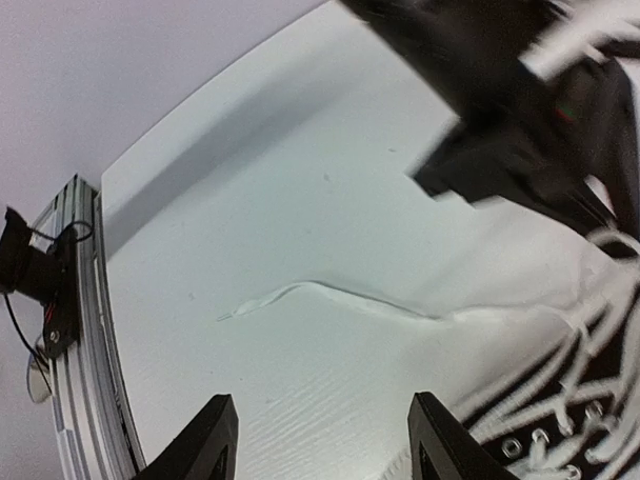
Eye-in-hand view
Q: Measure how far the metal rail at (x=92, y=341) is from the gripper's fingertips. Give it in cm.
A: About 35.3 cm
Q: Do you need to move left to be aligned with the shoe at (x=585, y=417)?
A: No
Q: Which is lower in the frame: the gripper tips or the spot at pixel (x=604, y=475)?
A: The spot at pixel (x=604, y=475)
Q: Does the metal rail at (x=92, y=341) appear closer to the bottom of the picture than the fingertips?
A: No
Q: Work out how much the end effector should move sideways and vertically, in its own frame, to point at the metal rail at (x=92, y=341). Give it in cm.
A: Left: 25.3 cm; down: 16.9 cm
